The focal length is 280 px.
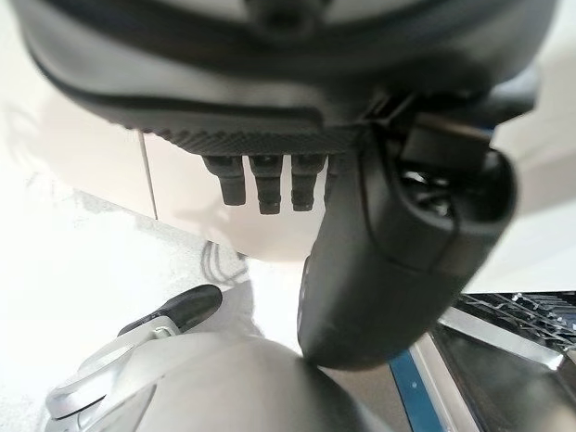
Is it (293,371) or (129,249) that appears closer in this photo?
(293,371)

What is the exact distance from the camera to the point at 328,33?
1.71 inches

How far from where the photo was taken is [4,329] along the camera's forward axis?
541 mm

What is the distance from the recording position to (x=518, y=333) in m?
0.662

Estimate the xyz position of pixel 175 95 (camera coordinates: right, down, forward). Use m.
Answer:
(-0.021, -0.023, 0.057)

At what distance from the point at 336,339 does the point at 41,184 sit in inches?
28.16

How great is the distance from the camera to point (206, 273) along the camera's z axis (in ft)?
2.096

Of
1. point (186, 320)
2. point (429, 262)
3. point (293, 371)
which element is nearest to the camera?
point (429, 262)

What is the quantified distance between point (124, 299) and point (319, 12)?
0.681 metres

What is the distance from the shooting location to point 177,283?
624mm

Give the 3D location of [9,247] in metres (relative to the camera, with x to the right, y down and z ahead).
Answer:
(-0.532, 0.062, 0.566)

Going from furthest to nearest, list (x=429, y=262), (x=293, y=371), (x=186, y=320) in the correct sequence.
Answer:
(x=186, y=320)
(x=293, y=371)
(x=429, y=262)

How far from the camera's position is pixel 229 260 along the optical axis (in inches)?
25.75

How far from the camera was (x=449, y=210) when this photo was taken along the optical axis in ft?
0.150

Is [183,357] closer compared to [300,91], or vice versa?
[300,91]

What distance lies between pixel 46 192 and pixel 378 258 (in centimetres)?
72.8

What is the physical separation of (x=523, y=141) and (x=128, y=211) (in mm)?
656

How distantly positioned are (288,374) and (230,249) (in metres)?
0.577

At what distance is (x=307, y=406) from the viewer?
0.264 ft

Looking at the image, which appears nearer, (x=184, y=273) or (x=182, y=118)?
(x=182, y=118)

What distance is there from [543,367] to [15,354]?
3.785 feet

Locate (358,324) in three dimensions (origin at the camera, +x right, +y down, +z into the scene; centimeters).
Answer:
(1.6, 2.5, 6.3)

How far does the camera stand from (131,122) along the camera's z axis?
68 millimetres
